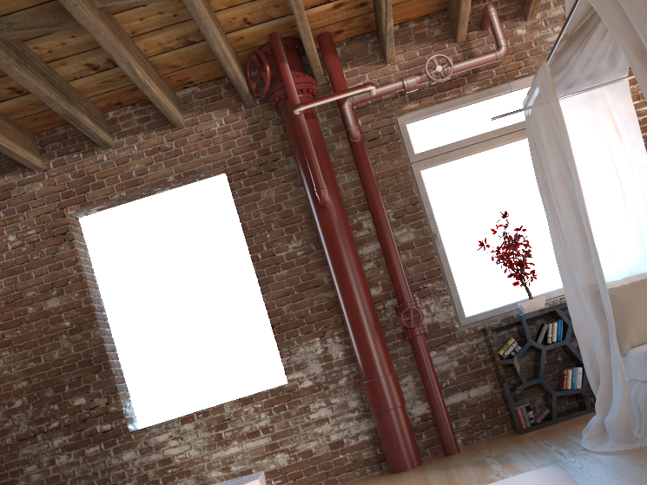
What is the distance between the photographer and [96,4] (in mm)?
4838

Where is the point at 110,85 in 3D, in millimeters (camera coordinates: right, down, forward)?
(-1572, -1156, 6032)

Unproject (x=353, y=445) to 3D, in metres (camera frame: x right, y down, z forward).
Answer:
(0.23, 1.58, 5.88)

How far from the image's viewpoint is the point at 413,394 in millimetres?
5879

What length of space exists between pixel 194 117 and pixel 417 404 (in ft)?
9.53

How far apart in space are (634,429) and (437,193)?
267 centimetres

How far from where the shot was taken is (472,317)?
5989 millimetres

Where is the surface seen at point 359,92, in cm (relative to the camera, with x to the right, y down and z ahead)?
(27, -109, 570)

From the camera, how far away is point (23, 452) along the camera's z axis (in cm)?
615

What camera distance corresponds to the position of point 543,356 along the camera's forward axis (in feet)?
18.1

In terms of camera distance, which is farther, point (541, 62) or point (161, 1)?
point (541, 62)

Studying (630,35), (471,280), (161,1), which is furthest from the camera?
(471,280)

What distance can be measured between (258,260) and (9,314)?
2.00 metres

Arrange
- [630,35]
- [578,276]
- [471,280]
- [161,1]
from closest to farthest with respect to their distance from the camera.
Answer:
[630,35] → [578,276] → [161,1] → [471,280]

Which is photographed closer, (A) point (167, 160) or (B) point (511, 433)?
(B) point (511, 433)

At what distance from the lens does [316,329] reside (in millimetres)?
6035

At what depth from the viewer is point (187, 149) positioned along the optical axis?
6.35 meters

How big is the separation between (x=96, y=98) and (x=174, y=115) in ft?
1.95

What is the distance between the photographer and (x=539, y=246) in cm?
603

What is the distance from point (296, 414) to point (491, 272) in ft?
6.26

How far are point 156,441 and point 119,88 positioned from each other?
272cm

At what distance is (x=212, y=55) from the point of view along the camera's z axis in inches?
236

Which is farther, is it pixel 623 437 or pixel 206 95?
pixel 206 95
